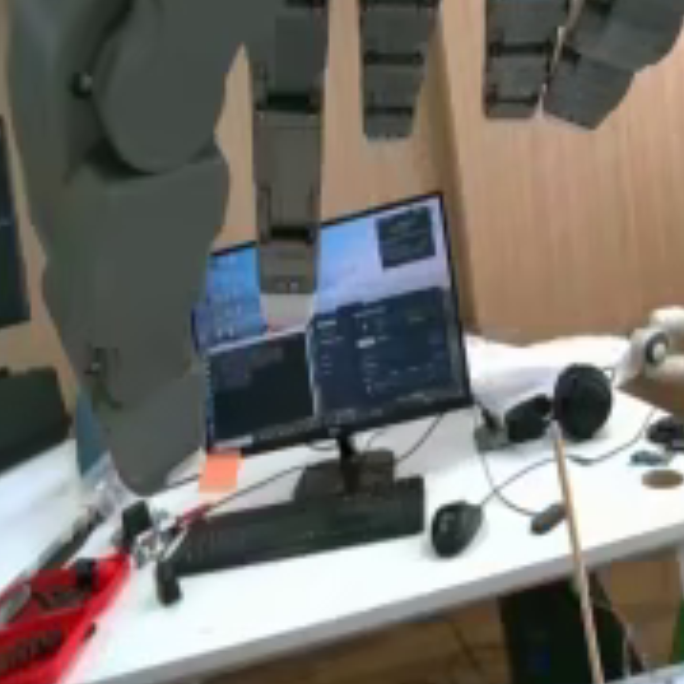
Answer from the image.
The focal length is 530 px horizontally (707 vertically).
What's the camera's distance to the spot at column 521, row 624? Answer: 1.03m
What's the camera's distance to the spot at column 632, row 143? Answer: 2.49m
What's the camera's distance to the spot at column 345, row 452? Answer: 1.12m
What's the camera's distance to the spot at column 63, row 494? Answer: 1.25m
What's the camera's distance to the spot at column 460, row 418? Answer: 1.24m
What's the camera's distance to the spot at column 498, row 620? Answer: 1.86m
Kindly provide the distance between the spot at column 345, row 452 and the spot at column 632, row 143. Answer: 2.19m
